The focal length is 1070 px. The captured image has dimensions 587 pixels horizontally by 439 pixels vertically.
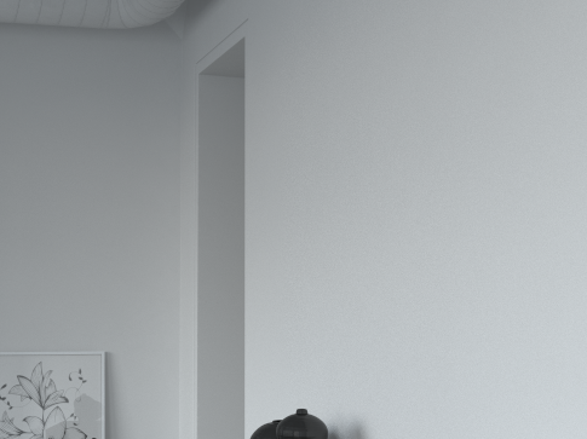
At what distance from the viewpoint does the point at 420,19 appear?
3.24 meters

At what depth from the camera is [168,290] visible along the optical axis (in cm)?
625

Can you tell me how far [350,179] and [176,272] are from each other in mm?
2701

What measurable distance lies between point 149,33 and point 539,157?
13.4ft

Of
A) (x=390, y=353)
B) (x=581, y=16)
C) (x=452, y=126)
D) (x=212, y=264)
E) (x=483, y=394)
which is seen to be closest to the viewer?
(x=581, y=16)

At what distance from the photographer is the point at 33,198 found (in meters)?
6.03

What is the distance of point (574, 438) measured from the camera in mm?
2468

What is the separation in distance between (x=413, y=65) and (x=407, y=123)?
177 mm

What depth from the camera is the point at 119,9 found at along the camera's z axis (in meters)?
5.77

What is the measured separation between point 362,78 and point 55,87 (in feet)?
9.63

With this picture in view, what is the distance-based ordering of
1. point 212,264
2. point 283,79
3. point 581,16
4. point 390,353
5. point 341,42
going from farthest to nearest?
point 212,264
point 283,79
point 341,42
point 390,353
point 581,16

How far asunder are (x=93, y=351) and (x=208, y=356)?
2.26 ft

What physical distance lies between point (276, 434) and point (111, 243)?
112 inches

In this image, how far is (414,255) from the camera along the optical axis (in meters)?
3.26

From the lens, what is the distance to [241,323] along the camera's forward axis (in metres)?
5.97

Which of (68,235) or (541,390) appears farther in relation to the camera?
(68,235)

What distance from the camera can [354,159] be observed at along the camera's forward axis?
3730mm

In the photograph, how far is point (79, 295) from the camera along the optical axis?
6081 mm

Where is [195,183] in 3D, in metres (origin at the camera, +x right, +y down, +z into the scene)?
(-0.55, -0.20, 5.98)

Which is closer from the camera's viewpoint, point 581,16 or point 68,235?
point 581,16

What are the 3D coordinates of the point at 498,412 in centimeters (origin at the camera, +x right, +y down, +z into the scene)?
(51, 49, 278)

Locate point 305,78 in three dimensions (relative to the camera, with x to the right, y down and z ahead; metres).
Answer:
(0.05, -0.56, 4.23)

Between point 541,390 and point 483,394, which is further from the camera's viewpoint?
point 483,394
